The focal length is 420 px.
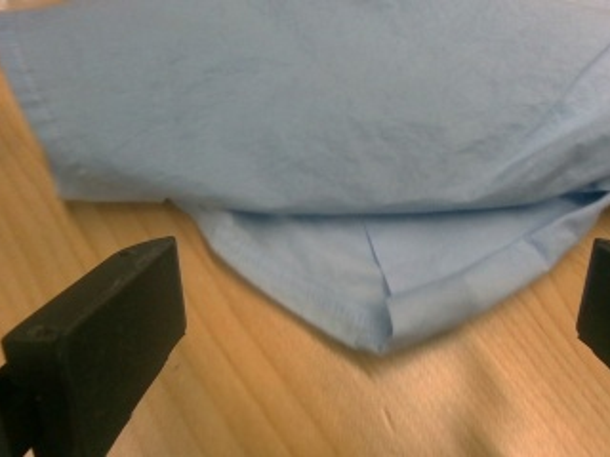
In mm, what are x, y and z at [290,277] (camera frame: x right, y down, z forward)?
(-4, 16, 141)

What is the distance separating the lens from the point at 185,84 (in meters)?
0.150

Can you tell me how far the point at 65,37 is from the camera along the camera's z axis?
0.147 m

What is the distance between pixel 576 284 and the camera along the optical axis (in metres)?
0.138

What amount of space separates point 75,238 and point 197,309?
0.060 meters

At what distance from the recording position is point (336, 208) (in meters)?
0.139

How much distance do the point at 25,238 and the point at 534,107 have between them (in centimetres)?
19.7

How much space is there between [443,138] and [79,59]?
0.125m

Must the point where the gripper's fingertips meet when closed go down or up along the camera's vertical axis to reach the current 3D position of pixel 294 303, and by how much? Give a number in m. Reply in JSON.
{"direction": "down", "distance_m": 0.018}

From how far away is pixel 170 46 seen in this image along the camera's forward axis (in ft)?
0.510

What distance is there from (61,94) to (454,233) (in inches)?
5.46

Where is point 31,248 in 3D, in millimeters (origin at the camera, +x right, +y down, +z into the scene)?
(-104, 8, 167)

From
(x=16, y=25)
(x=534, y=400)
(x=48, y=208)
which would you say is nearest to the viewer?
(x=534, y=400)

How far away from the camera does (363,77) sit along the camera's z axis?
154 mm

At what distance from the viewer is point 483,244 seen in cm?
14.3

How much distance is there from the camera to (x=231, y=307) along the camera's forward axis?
0.482 ft

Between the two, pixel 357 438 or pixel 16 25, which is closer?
pixel 357 438

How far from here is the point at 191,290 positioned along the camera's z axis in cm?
15.1

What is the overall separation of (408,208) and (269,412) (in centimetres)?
7.8

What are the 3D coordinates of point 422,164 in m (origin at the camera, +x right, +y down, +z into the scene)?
(0.040, -0.022, 0.137)

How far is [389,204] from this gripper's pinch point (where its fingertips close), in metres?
0.030

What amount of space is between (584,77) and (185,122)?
0.467 feet

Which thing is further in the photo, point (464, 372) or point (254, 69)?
point (254, 69)

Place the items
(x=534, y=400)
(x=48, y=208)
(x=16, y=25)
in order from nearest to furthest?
(x=534, y=400), (x=16, y=25), (x=48, y=208)

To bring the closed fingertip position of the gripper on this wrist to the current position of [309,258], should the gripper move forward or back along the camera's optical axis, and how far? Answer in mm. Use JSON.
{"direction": "forward", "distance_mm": 31}

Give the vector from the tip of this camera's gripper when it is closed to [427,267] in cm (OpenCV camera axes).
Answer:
(2.3, 0.7, 2.8)

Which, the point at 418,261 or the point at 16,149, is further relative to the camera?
the point at 16,149
